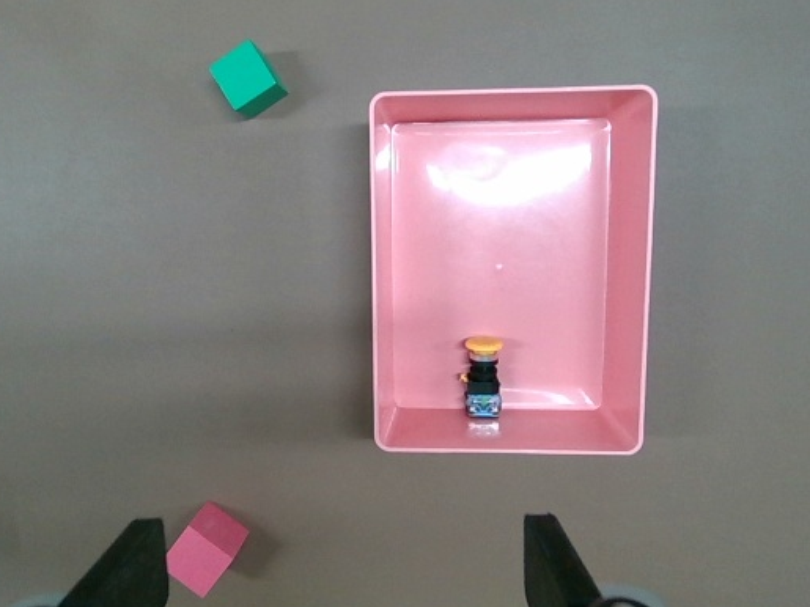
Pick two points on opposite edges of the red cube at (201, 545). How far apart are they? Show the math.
Physical size ≈ 6.2 cm
Edges: (182, 530), (228, 566)
Apparent size = √((228 − 182)² + (566 − 530)²) = 58 px
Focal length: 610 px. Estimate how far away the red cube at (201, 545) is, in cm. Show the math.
Depth = focal length × physical size / apparent size = 610 × 6.2 / 58 = 65.2 cm
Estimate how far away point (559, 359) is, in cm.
63.6
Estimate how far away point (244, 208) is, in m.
0.642
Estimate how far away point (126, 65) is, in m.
0.630
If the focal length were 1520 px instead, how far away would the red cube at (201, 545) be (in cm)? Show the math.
Depth = focal length × physical size / apparent size = 1520 × 6.2 / 58 = 162.5 cm
